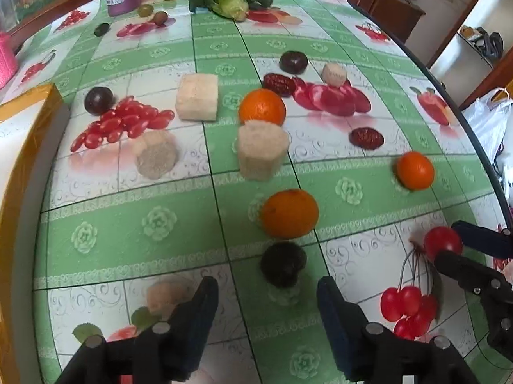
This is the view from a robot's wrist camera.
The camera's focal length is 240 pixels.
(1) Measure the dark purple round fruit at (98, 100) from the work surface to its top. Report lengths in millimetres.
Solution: 21
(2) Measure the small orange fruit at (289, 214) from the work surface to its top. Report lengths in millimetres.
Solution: 25
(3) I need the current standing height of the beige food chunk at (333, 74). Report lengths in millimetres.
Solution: 18
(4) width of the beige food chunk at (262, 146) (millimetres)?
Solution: 30
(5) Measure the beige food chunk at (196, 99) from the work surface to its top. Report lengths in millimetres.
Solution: 33
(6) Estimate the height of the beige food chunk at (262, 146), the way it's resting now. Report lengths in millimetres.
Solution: 32
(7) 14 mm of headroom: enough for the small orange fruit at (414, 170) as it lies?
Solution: No
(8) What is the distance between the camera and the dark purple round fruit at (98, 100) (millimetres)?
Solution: 147
